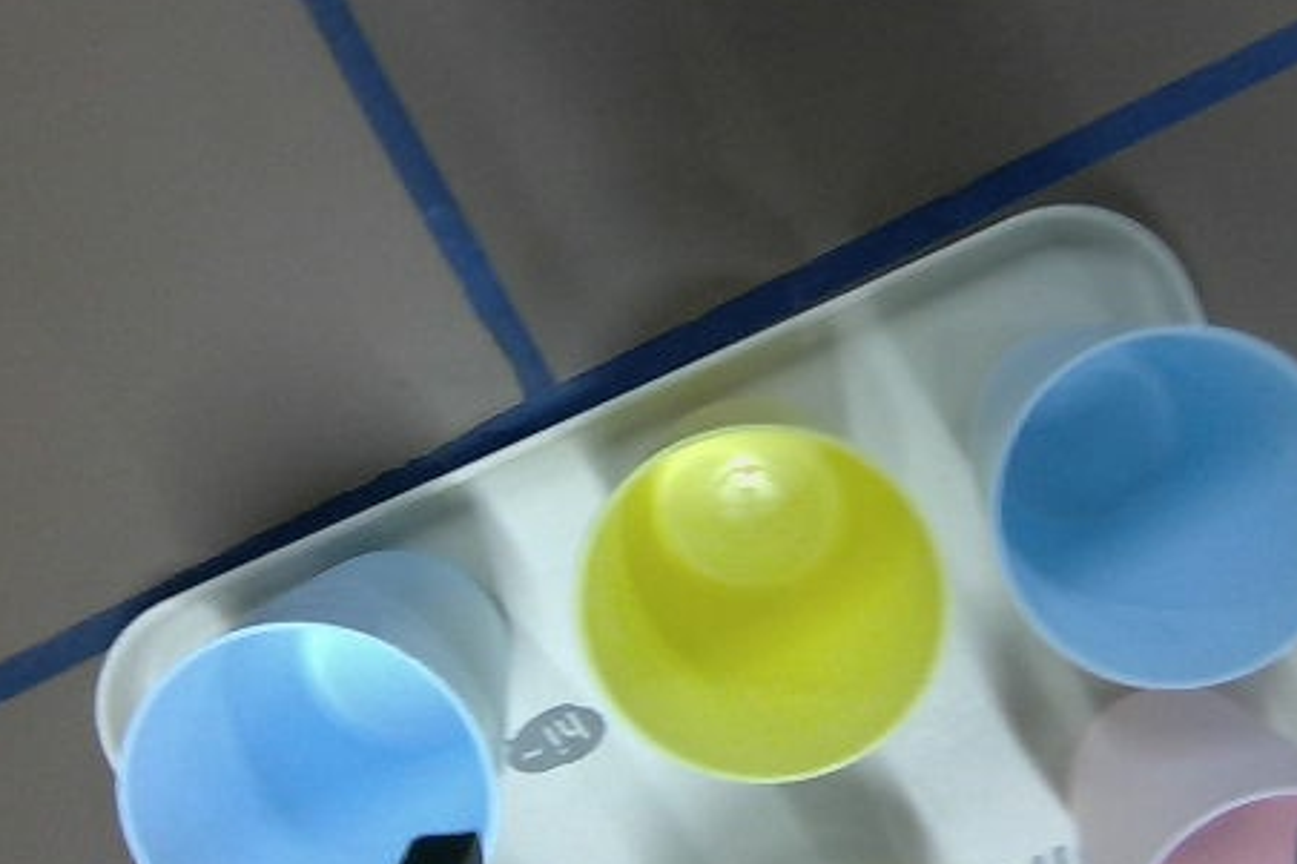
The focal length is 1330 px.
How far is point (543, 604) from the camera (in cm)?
34.6
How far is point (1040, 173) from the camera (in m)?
0.341
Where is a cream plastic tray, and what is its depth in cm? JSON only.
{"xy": [1117, 274], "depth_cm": 34.1}
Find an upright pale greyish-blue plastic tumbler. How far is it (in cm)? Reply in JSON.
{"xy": [1180, 503], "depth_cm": 31.9}
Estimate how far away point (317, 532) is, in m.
0.337
